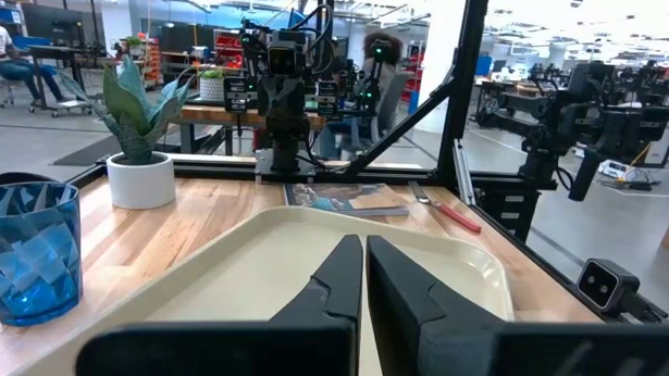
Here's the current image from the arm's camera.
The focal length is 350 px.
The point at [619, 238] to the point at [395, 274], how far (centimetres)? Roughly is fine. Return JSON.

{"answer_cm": 338}

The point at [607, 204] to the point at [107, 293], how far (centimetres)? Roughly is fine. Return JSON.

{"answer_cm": 414}

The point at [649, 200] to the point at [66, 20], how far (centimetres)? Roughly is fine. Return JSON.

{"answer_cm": 730}

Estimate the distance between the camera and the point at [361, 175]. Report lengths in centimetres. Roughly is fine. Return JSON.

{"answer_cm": 77}

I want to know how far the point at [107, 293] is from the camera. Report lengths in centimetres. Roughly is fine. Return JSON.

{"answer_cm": 38}

